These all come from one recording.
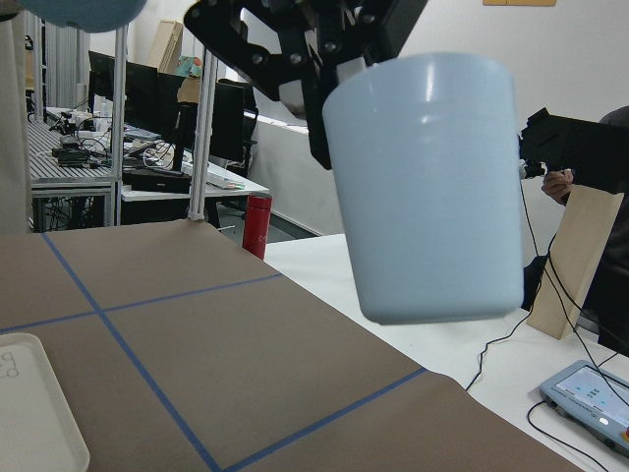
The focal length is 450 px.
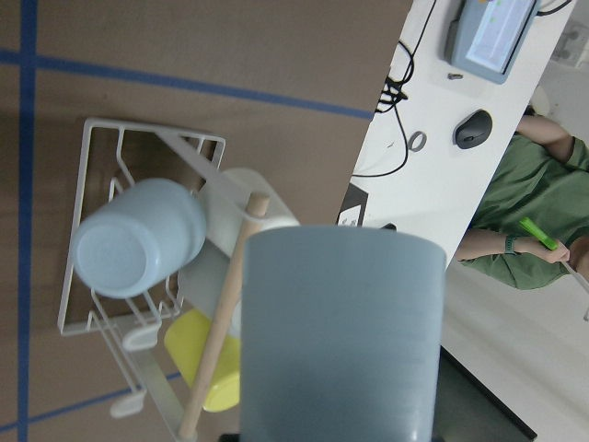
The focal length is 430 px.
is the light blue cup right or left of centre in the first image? Right.
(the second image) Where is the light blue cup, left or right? Left.
